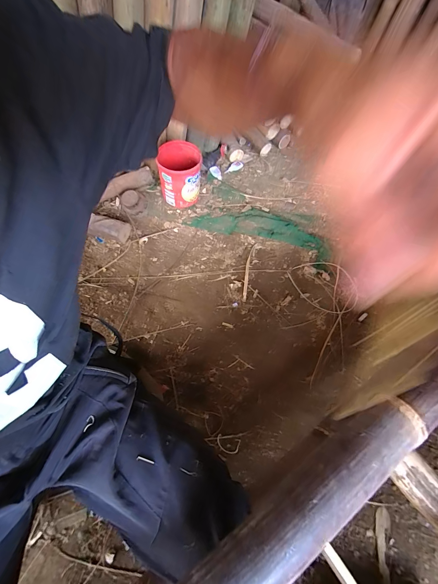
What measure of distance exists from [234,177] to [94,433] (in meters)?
0.944

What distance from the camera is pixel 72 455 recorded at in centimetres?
39.3

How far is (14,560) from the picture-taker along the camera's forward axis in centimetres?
41.9

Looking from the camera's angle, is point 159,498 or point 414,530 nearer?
point 159,498

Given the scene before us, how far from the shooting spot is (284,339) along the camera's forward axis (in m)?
0.761

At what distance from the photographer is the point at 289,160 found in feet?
3.711

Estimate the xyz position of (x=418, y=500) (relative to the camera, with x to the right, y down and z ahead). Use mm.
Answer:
(246, 258, 336)

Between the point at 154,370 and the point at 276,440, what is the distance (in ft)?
1.151

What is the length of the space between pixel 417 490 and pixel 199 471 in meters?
0.279

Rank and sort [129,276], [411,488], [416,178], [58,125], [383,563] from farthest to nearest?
1. [129,276]
2. [383,563]
3. [411,488]
4. [58,125]
5. [416,178]

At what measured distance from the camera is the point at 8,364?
0.904ft

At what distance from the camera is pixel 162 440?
0.403 m

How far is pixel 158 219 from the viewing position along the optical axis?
3.075ft

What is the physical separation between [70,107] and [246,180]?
0.903m

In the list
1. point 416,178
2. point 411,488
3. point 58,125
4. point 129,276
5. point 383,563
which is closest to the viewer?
point 416,178

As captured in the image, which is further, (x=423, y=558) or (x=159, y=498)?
(x=423, y=558)

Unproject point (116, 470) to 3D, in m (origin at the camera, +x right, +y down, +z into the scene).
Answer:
(-0.139, 0.242, 0.369)

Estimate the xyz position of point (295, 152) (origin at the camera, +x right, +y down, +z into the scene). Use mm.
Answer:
(329, -596, 1163)

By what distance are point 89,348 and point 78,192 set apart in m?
0.269

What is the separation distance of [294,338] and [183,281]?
14.48 inches

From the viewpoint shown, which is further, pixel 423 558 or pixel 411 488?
pixel 423 558

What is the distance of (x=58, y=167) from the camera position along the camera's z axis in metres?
0.229

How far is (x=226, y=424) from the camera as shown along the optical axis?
25.89 inches
